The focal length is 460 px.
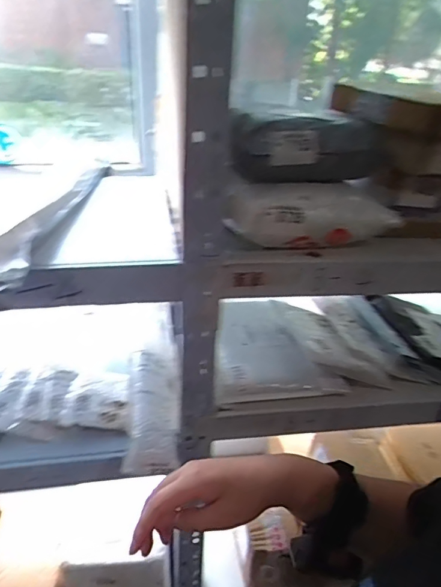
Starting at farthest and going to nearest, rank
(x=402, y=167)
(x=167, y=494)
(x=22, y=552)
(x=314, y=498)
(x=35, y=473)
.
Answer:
(x=22, y=552)
(x=35, y=473)
(x=402, y=167)
(x=314, y=498)
(x=167, y=494)

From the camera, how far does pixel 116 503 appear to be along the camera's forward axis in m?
0.922

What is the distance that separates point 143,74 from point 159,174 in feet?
0.689

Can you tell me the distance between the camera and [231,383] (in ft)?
2.212

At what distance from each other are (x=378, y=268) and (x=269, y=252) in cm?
13.8

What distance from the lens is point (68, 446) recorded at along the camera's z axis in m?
0.669

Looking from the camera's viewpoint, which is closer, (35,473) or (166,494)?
(166,494)

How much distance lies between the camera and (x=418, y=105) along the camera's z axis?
20.80 inches

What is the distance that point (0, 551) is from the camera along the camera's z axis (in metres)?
0.914

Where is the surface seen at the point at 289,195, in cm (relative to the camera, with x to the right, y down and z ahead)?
(8.4, -11.9, 55.4)

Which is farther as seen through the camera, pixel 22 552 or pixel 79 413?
pixel 22 552

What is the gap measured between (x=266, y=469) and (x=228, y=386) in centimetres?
25.1

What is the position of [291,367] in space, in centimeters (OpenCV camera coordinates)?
(11.1, 11.5, 71.0)

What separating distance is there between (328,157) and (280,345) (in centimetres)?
32.0

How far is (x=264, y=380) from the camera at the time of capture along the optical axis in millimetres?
685

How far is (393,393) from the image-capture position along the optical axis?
0.711 metres

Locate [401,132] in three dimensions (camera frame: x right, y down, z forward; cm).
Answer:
(22.3, -19.9, 56.3)

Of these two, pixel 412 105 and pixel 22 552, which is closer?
pixel 412 105

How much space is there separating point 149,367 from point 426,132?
1.759 ft

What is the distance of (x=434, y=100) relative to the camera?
524 mm

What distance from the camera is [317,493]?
44.2 cm

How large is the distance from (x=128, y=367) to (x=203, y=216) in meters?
0.386

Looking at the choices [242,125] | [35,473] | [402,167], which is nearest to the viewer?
[242,125]
